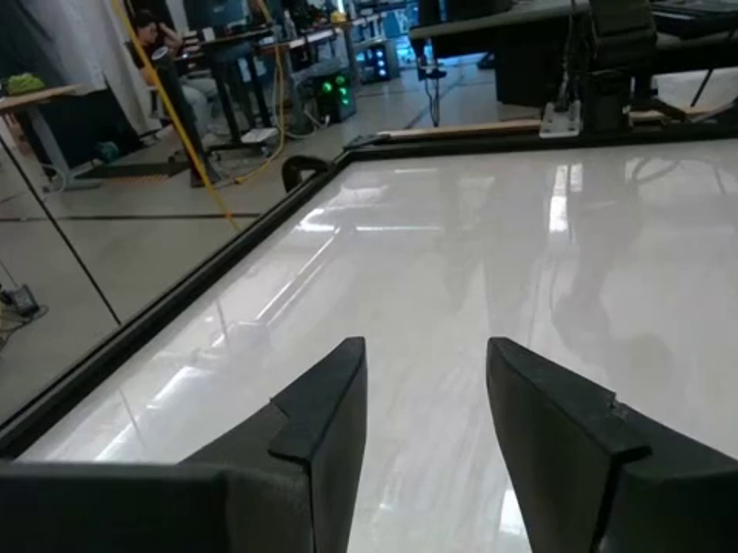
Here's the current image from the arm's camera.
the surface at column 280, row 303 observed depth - 46 centimetres
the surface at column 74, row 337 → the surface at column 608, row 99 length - 241 centimetres
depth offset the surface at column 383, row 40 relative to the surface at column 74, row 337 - 264 centimetres
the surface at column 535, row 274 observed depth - 42 centimetres
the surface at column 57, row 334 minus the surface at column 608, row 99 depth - 173 centimetres
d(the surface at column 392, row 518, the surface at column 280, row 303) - 25 centimetres
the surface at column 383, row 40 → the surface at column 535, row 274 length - 510 centimetres
